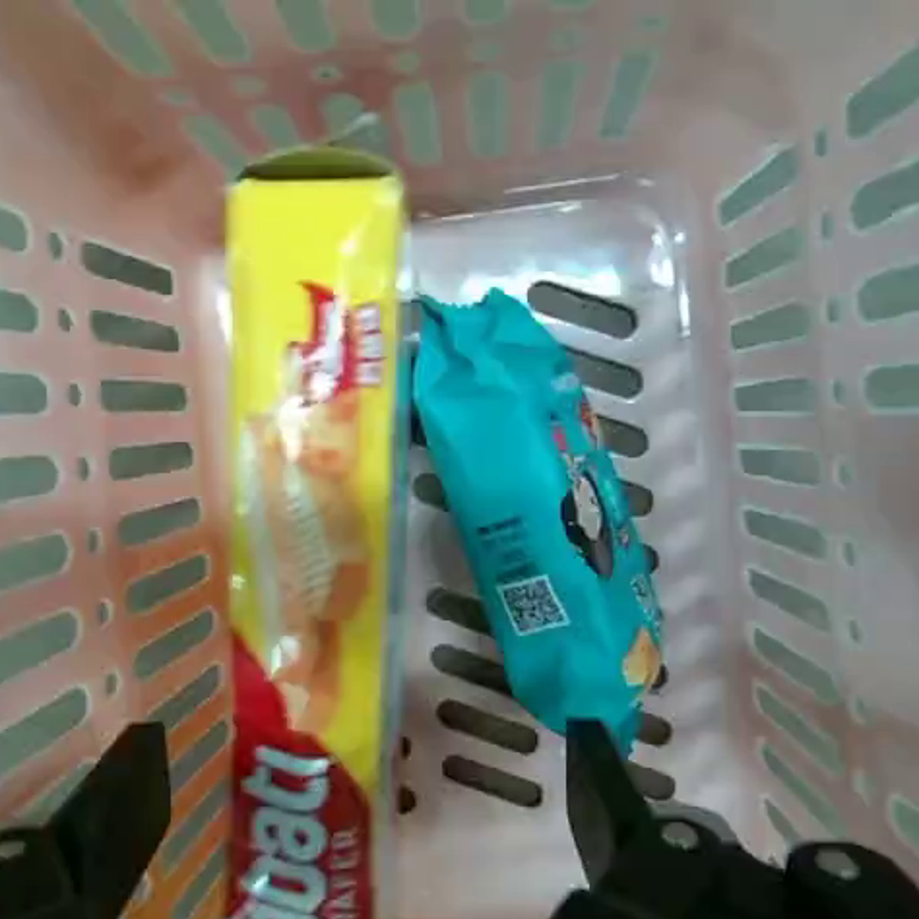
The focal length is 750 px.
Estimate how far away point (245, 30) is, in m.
0.139
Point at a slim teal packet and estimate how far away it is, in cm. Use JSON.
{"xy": [538, 505], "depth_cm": 18.4}
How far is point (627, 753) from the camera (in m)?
0.192
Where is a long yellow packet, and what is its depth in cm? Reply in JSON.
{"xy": [305, 563], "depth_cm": 14.1}
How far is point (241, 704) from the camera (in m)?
0.145
